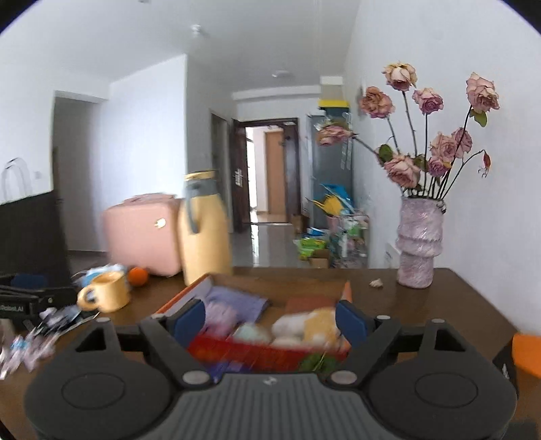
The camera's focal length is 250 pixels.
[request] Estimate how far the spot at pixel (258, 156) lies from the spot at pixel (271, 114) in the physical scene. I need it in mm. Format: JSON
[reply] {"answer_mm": 921}
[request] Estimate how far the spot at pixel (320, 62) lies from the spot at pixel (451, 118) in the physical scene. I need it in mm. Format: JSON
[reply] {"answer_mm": 2919}
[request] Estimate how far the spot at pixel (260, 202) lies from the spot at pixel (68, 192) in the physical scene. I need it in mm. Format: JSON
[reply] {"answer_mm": 3832}
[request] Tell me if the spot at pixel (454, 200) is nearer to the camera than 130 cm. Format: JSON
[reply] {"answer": true}
